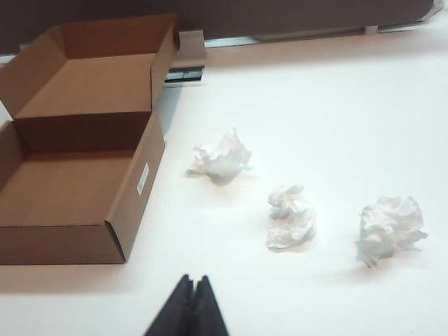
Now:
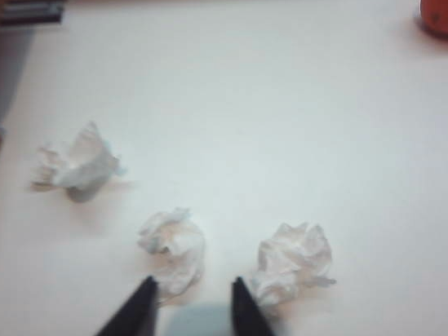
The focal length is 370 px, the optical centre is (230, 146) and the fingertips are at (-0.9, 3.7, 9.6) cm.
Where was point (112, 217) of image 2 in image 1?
[243, 195]
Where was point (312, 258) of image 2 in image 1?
[406, 217]
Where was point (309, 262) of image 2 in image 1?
[404, 220]
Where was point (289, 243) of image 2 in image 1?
[386, 208]
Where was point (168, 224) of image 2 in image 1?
[289, 193]
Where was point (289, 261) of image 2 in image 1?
[387, 218]
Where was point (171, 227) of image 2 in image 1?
[291, 196]
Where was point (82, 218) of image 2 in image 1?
[221, 195]
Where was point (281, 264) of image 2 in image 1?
[381, 219]
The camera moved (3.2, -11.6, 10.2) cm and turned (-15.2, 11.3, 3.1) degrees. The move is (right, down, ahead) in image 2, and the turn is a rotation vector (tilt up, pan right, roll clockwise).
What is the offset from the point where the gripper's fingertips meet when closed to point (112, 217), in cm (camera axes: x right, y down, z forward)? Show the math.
In image 1: (243, 195)
Lens distortion: small
With the camera's turn undone = (243, 195) rotated by (15.2, -11.3, -3.1) degrees = (169, 97)
Parallax in y = 97 - 217 = -120 px
Pixels from centre = 97 - 146 = -49 px
Depth = (focal length · move down - pixels from centre · move ahead) / parallax = (370 · (-11.6) - (-49) · 10.2) / (-120) = (-4292 - (-499.8)) / (-120) = -3792.2 / (-120) = 31.6 cm
Right of the camera = (x - centre x) · depth / focal length = (112 - 230) · 31.6 / 370 = -10.1 cm
Down from the camera = (y - centre y) · depth / focal length = (217 - 146) · 31.6 / 370 = 6.1 cm
From the fingertips = (right, down, depth) - fingertips = (-10.1, 6.1, 31.6) - (-0.9, 3.7, 9.6) = (-9.2, 2.4, 22.0) cm
Between the fingers? no
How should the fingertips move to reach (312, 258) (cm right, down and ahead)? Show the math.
In image 1: (406, 217)
Lens distortion: small
With the camera's turn undone = (406, 217) rotated by (15.2, -11.3, -3.1) degrees = (322, 109)
Parallax in y = 109 - 258 = -149 px
Pixels from centre = 109 - 146 = -37 px
Depth = (focal length · move down - pixels from centre · move ahead) / parallax = (370 · (-11.6) - (-37) · 10.2) / (-149) = (-4292 - (-377.4)) / (-149) = -3914.6 / (-149) = 26.3 cm
Right of the camera = (x - centre x) · depth / focal length = (312 - 230) · 26.3 / 370 = 5.8 cm
Down from the camera = (y - centre y) · depth / focal length = (258 - 146) · 26.3 / 370 = 8.0 cm
From the fingertips = (right, down, depth) - fingertips = (5.8, 8.0, 26.3) - (-0.9, 3.7, 9.6) = (6.7, 4.3, 16.7) cm
Between the fingers? no
